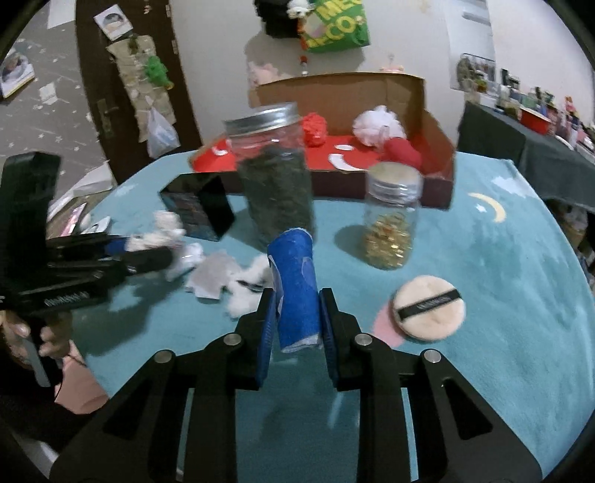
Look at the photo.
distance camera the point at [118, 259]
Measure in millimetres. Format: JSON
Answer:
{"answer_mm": 121}
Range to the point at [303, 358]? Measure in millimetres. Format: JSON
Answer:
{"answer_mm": 134}
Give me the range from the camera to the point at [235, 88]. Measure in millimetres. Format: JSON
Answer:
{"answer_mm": 1266}
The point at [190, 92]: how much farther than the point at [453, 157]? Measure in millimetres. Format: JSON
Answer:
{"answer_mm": 1179}
